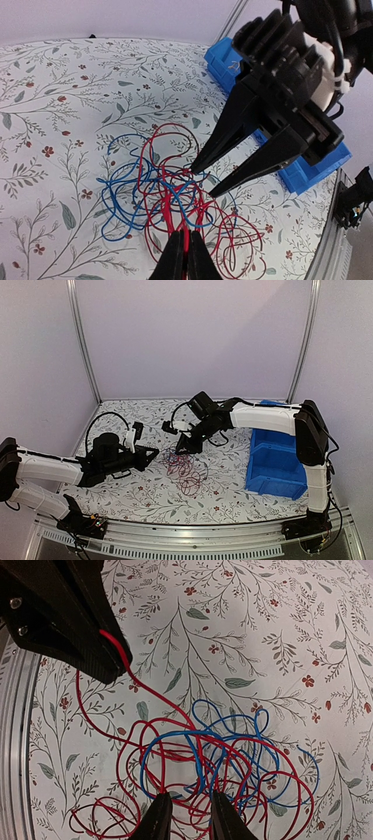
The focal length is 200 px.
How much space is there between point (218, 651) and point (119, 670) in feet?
0.561

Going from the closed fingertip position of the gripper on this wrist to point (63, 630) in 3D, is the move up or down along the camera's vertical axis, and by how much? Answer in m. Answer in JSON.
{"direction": "up", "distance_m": 0.080}

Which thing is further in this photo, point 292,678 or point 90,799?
point 292,678

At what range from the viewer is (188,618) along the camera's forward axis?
25.0cm

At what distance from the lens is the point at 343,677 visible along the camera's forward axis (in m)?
0.209

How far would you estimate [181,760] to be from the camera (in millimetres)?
197

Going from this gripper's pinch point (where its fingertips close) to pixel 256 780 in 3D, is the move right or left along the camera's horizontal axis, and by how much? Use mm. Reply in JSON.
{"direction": "right", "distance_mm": 70}

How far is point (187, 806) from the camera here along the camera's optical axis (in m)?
0.183

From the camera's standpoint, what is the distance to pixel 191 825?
0.576 feet

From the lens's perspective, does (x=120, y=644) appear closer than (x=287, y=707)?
Yes

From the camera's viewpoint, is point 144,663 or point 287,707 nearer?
point 287,707

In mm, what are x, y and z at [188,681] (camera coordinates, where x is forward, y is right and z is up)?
(223, 1, 20)

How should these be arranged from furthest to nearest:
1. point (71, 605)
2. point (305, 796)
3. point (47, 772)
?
point (47, 772) → point (305, 796) → point (71, 605)

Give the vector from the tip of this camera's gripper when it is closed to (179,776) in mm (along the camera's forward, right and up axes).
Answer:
(99, -9, -27)

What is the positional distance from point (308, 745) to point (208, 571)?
0.292m

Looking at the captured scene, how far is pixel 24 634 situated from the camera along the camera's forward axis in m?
0.080

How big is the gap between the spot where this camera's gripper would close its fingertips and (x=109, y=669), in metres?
0.074

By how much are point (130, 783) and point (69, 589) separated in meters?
0.188

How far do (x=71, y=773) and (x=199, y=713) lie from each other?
17.0 centimetres

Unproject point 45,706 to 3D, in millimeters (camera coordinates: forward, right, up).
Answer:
(230, -199, -11)

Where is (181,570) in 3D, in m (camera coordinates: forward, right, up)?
(0.285, -0.009, 0.213)

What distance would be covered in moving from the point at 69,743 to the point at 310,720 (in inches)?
11.33

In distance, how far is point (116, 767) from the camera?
0.200m

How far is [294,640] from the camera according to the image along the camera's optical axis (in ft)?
0.754

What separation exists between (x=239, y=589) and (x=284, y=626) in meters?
0.089

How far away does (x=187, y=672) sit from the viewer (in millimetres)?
227

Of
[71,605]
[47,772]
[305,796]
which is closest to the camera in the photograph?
[71,605]
